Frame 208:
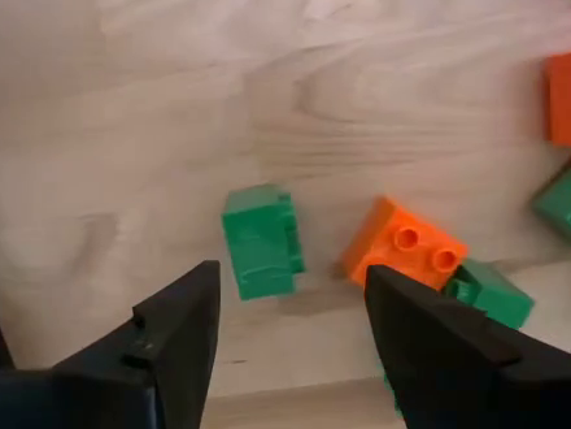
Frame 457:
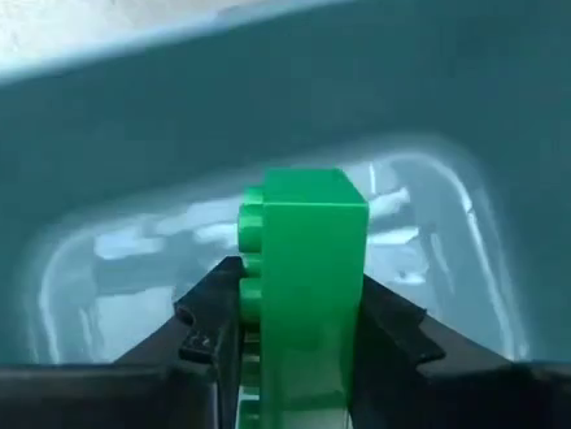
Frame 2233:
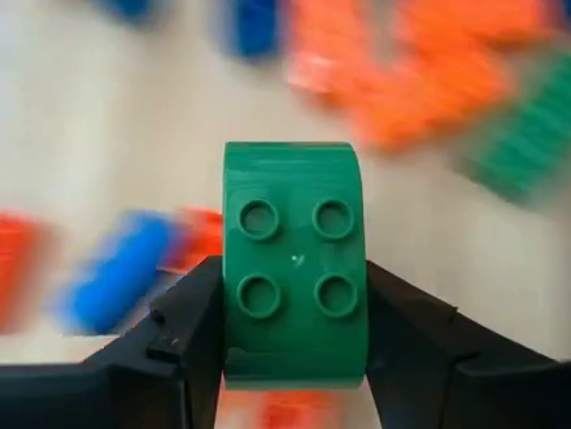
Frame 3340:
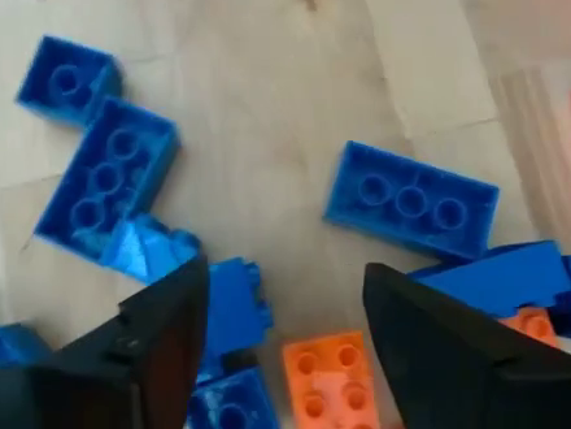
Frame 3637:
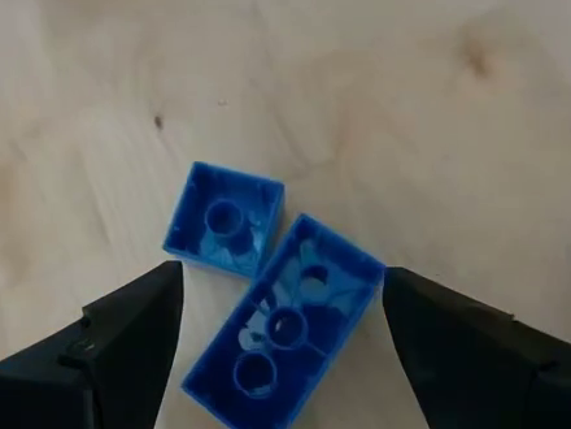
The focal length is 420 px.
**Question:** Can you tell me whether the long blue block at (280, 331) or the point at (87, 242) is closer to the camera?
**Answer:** The long blue block at (280, 331).

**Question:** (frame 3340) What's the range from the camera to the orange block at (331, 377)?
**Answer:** ~6.3 inches.

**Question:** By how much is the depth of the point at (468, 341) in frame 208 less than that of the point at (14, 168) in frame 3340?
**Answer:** 4.4 inches.

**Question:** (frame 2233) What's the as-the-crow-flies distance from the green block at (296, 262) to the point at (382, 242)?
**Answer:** ~4.8 inches.

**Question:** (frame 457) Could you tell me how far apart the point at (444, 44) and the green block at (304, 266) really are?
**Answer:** ~4.2 inches.

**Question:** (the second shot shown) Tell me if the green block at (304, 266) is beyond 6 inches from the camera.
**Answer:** Nope.

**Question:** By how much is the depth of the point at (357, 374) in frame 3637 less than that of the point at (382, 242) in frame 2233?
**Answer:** 2.5 inches.

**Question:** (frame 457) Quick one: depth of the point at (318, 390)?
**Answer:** ~3.5 inches.

